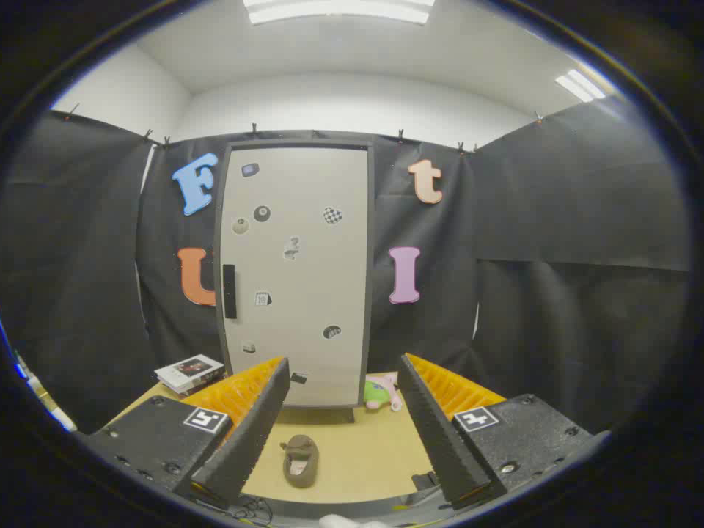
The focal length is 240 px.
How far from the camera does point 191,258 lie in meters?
1.027

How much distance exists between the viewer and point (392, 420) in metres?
0.611

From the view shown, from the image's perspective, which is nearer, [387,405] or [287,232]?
[287,232]

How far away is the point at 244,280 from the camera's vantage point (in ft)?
1.775

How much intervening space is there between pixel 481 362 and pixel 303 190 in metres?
1.326

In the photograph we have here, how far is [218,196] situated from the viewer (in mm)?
529

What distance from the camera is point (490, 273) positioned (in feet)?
3.696

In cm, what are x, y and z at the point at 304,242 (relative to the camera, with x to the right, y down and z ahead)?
(-11.1, -5.9, 55.7)

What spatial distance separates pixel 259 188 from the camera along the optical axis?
54.2 cm

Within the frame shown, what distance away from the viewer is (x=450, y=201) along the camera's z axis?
1187 millimetres

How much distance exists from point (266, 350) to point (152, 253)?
1.008 metres

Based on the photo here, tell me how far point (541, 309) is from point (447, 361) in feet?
2.205

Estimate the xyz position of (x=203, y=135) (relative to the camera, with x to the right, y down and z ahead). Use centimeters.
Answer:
(-88.9, -92.8, 106.1)

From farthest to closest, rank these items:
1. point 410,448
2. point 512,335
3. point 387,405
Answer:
point 512,335 → point 387,405 → point 410,448

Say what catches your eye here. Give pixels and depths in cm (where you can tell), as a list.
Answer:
- single small brown shoe [300, 459]
- shoe cabinet [295, 271]: 55.6 cm
- dark upright handle [229, 291]: 52.9 cm

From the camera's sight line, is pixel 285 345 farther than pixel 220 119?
No

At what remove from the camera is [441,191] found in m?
1.190

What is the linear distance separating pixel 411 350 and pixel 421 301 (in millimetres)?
320
